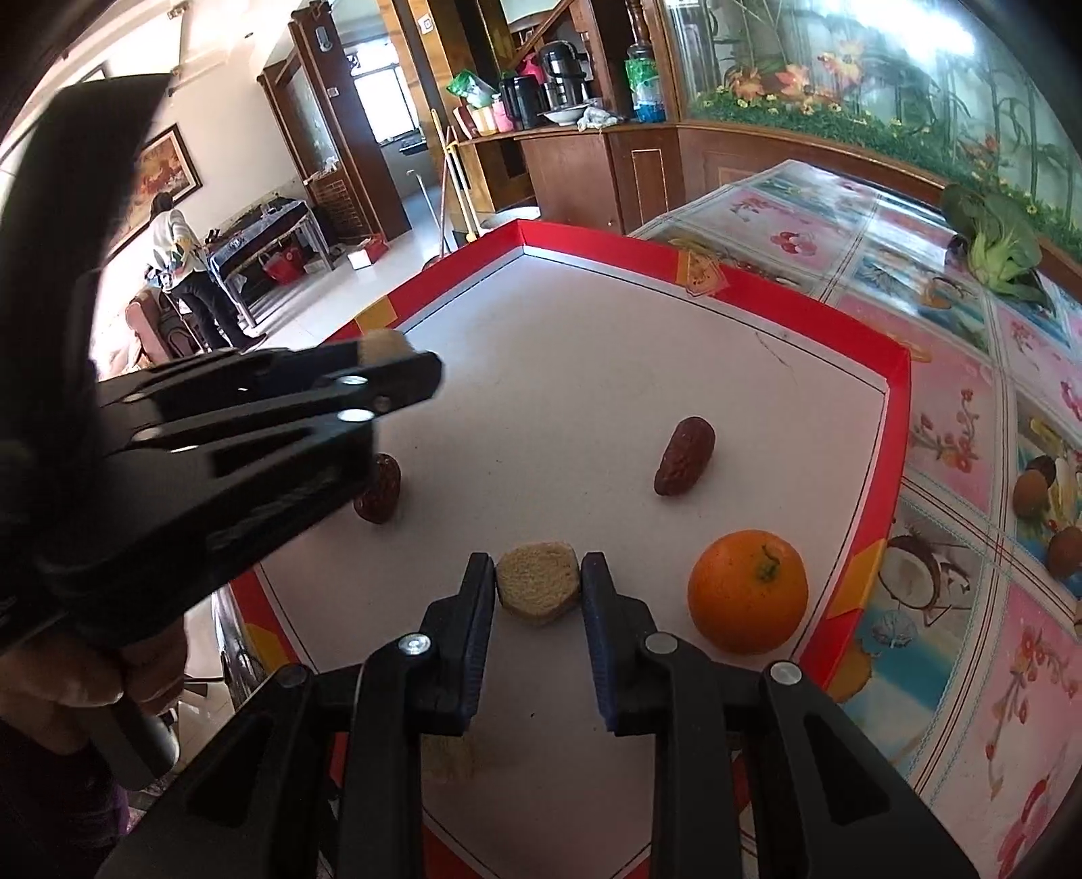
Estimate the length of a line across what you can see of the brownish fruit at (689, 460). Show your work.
Real size ≈ 1.5 cm
Edge pixels: (665, 449), (705, 468)
Size in the image = √((705 - 665)² + (468 - 449)²) = 44 px
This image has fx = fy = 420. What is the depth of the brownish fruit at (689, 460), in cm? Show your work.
Depth = focal length · real size / size in the image = 420 · 1.5 / 44 = 14.3 cm
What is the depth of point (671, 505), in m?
0.14
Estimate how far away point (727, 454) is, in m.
0.14
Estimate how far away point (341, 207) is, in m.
2.94
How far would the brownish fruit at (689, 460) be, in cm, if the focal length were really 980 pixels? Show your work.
Depth = focal length · real size / size in the image = 980 · 1.5 / 44 = 33.4 cm
